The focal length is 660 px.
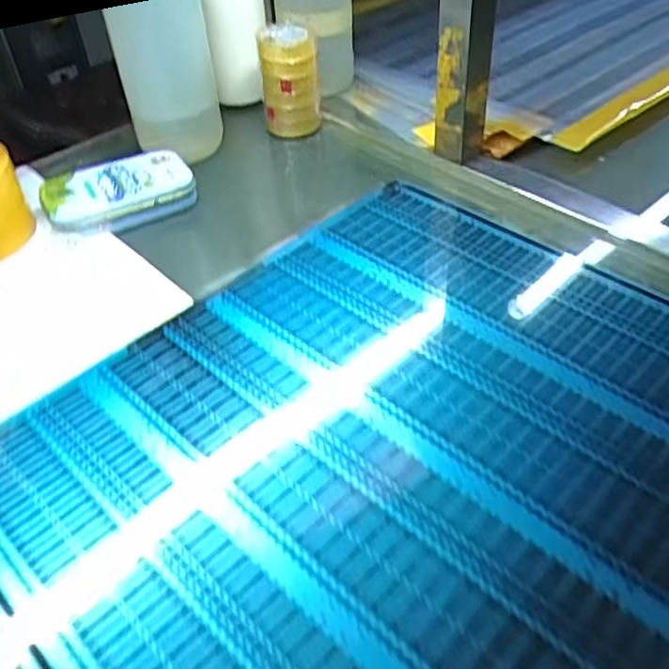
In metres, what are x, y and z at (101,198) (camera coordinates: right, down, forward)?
(-0.175, -0.102, 0.498)

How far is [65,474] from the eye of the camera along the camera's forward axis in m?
0.34

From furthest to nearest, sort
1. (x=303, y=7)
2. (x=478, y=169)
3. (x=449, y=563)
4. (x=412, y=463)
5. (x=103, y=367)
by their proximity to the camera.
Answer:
(x=303, y=7) > (x=478, y=169) > (x=103, y=367) > (x=412, y=463) > (x=449, y=563)

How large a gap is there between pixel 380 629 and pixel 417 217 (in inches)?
11.90

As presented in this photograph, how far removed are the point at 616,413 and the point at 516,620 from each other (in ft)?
0.42

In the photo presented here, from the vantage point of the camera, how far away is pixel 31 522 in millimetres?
317

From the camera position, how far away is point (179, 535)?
30.9 centimetres

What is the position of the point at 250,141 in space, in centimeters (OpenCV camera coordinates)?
(-7.8, -18.0, 62.0)

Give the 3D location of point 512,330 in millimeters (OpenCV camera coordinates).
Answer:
(106, -3, 396)

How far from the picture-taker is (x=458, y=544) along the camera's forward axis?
0.30 meters

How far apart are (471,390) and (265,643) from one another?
0.553 ft

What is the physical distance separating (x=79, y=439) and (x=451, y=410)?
0.20 metres

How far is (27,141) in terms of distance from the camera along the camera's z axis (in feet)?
4.24

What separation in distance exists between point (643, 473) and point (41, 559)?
28.5 cm

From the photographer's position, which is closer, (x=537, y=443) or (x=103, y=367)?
(x=537, y=443)

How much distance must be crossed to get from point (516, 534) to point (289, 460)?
0.373ft

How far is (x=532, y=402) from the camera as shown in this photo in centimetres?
35.4

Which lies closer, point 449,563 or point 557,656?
point 557,656

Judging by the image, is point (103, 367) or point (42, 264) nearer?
point (103, 367)

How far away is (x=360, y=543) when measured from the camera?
0.987 ft

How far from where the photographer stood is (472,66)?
52.5cm

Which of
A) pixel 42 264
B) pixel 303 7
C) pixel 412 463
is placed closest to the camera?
pixel 412 463

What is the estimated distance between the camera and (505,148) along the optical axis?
55.8 cm
